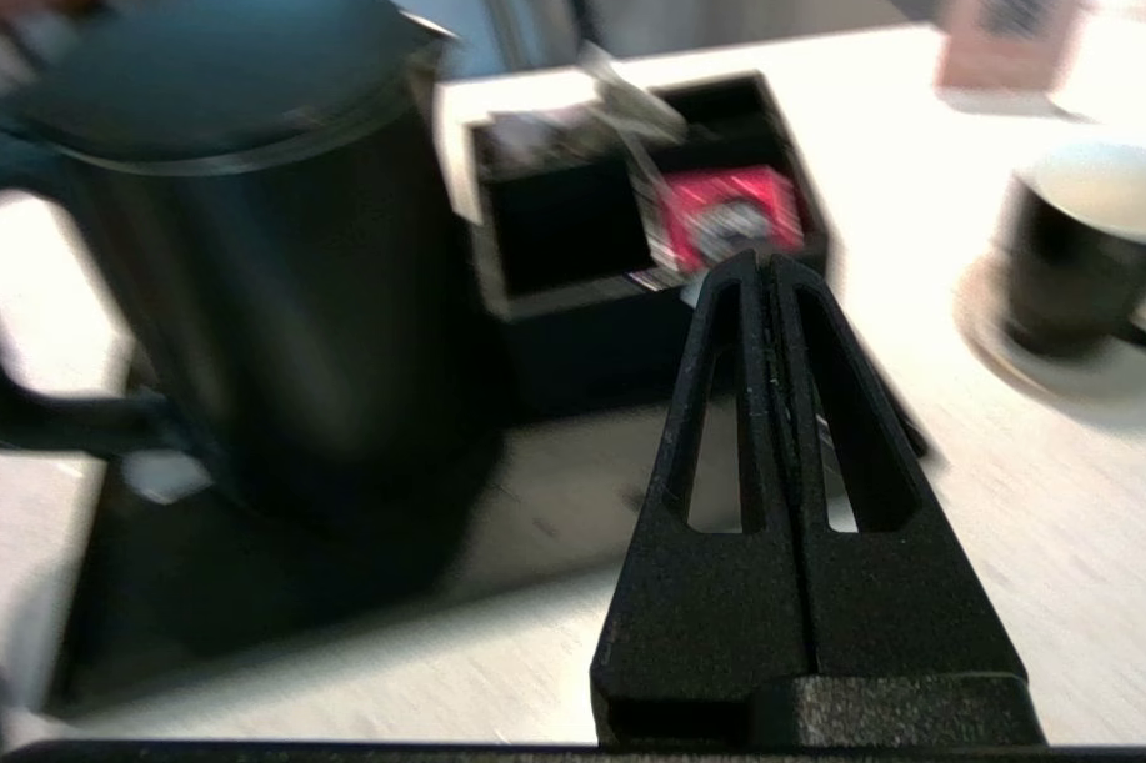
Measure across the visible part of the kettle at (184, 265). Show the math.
Real span ~ 18.9 cm
Edge pixels: (147, 7), (215, 482)
Span in the image = sqrt((215 - 147)**2 + (482 - 7)**2) = 480 px
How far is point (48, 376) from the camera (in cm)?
41.4
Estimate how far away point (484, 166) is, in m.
0.408
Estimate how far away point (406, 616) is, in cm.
32.5
